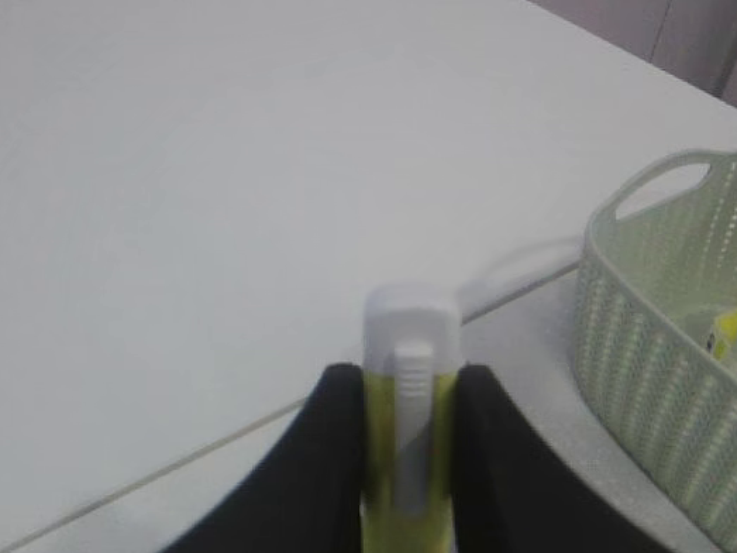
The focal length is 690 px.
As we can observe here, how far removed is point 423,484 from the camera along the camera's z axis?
0.116m

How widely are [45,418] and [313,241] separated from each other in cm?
16.6

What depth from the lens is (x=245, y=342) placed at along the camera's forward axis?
356 millimetres

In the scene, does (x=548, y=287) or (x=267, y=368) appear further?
(x=548, y=287)

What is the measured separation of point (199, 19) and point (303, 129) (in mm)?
213

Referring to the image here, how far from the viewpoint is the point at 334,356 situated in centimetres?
35.1

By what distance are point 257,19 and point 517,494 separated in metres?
0.632

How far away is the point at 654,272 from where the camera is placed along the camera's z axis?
36.4 cm

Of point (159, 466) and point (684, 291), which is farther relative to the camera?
point (684, 291)

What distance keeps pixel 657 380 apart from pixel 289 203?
0.821 ft

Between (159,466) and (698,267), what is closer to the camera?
(159,466)

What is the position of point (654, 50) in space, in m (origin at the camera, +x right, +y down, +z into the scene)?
(0.578, -0.457, 1.363)

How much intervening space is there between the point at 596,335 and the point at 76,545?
0.734 feet

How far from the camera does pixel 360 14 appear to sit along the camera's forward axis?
0.661 metres

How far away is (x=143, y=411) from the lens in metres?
0.324

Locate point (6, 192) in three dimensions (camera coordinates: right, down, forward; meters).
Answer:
(-0.221, -0.052, 0.435)

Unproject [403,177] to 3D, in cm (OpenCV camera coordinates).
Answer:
(2.4, -6.7, 46.6)

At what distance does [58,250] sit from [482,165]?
0.274 metres

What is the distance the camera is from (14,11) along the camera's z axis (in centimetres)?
62.3

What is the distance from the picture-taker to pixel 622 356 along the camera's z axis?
0.931 feet

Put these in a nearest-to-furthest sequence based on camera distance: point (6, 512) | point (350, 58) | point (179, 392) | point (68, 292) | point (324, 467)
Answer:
point (324, 467) < point (6, 512) < point (179, 392) < point (68, 292) < point (350, 58)

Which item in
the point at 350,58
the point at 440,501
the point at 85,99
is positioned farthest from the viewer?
the point at 350,58

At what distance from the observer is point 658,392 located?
0.271 meters
